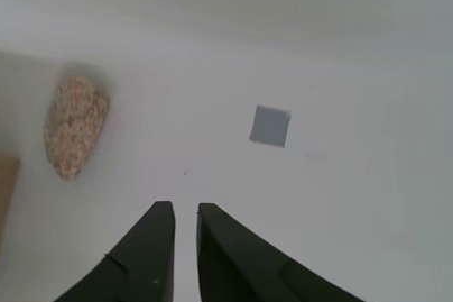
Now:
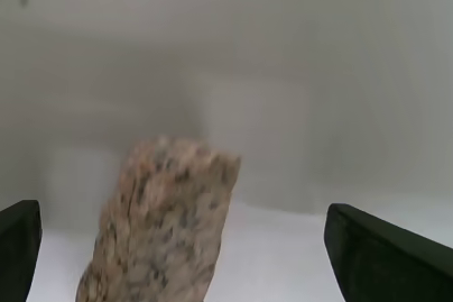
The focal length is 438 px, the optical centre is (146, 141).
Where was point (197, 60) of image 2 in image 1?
[246, 199]
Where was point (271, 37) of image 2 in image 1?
[274, 193]
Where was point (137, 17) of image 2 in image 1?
[225, 183]
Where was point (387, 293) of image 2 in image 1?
on the gripper
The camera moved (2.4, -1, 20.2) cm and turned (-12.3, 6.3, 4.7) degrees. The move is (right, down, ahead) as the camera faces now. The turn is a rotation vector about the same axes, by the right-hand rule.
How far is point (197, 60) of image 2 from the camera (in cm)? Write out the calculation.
Match in image 1: (246, 199)
Lens distortion: small
Corrected for the turn = (246, 199) rotated by (12.3, -6.3, -4.7) degrees = (196, 98)
Disparity in y = 98 - 60 = 38 px
Pixels from centre = 98 - 141 = -43 px
Depth = (focal length * move down - pixels from centre * move ahead) / disparity = (438 * (-1) - (-43) * 20.2) / 38 = (-438 - (-868.6)) / 38 = 430.6 / 38 = 11.3 cm
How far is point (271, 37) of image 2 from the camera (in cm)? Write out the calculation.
Match in image 1: (274, 193)
Lens distortion: small
Corrected for the turn = (274, 193) rotated by (12.3, -6.3, -4.7) degrees = (223, 90)
Disparity in y = 90 - 37 = 53 px
Pixels from centre = 90 - 141 = -51 px
Depth = (focal length * move down - pixels from centre * move ahead) / disparity = (438 * (-1) - (-51) * 20.2) / 53 = (-438 - (-1030.2)) / 53 = 592.2 / 53 = 11.2 cm
